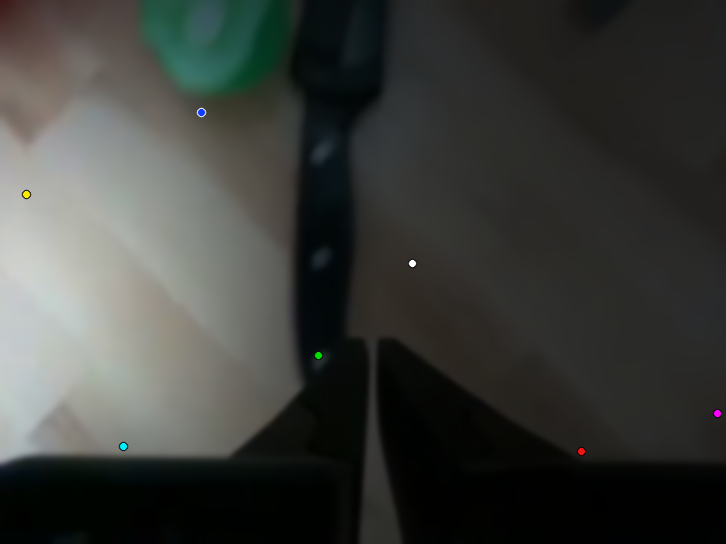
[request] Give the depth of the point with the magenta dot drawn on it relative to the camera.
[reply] 19.1 centimetres
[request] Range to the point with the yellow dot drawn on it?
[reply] 18.3 centimetres
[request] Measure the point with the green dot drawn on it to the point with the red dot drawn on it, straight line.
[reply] 10.6 centimetres
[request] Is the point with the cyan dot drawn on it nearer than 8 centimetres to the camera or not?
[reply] No
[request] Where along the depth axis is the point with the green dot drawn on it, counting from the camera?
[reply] 18.6 centimetres
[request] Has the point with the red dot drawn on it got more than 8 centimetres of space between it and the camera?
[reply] Yes
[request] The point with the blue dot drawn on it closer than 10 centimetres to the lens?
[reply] No
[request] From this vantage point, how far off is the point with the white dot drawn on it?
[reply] 18.7 centimetres
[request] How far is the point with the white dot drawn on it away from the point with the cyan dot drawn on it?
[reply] 13.6 centimetres
